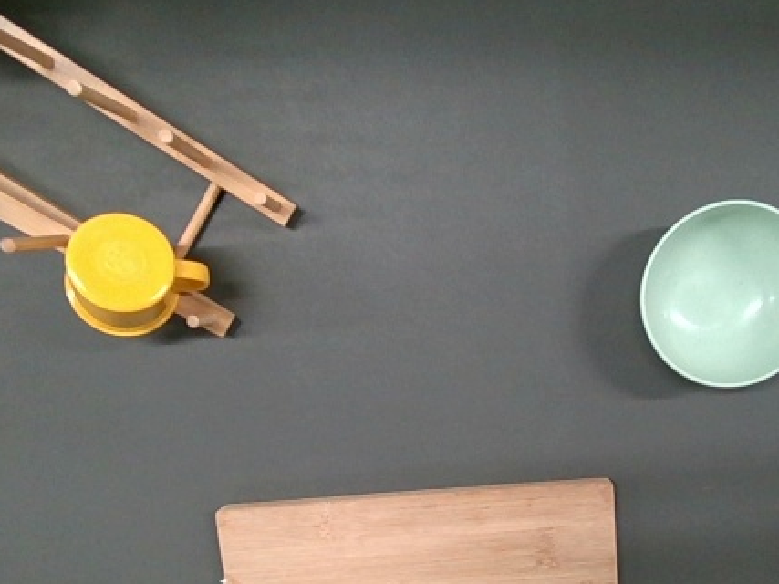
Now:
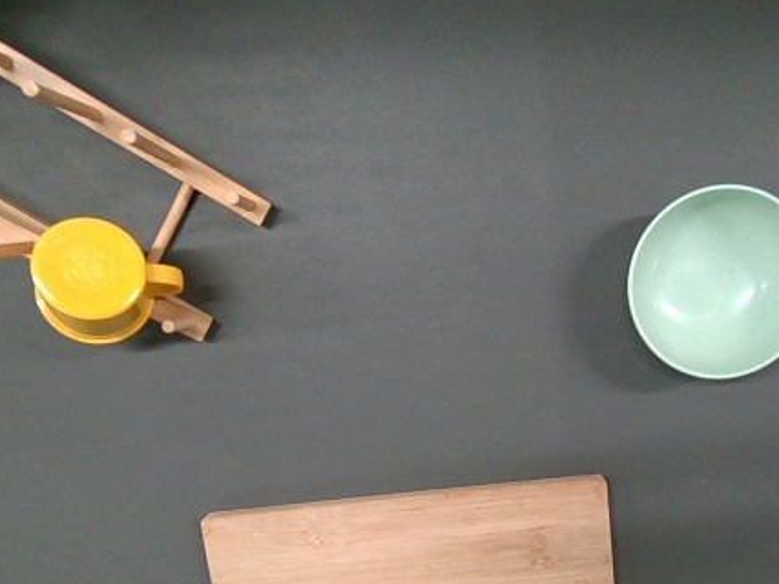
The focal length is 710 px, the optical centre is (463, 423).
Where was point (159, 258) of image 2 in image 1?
[185, 254]
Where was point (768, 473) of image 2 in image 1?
[771, 481]
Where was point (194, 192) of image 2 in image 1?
[221, 192]
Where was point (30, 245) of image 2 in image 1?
[62, 238]
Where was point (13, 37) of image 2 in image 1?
[53, 37]
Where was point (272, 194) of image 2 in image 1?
[297, 196]
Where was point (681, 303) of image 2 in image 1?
[690, 314]
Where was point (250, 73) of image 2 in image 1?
[280, 79]
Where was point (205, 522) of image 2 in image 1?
[219, 514]
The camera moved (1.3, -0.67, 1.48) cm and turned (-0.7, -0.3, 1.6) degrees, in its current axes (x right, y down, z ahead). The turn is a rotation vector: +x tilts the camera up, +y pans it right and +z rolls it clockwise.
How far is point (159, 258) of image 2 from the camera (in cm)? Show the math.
In image 1: (185, 254)
Lens distortion: small
Corrected for the turn = (185, 254) rotated by (0.7, 0.3, -1.6) degrees = (184, 253)
Disparity in x = 184 − 159 = 25 px
Pixels from centre = 184 − 463 = -279 px
Depth = (focal length × move right − pixels from centre × move ahead) / disparity = (710 × 1.3 − (-279) × 1.48) / 25 = (923 − (-412.92)) / 25 = 1335.92 / 25 = 53.4 cm
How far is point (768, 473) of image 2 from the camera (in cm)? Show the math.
In image 1: (771, 481)
Lens distortion: small
Corrected for the turn = (771, 481) rotated by (0.7, 0.3, -1.6) degrees = (777, 464)
Disparity in x = 777 − 768 = 9 px, too small to triangulate
Depth ≈ 57.8 cm
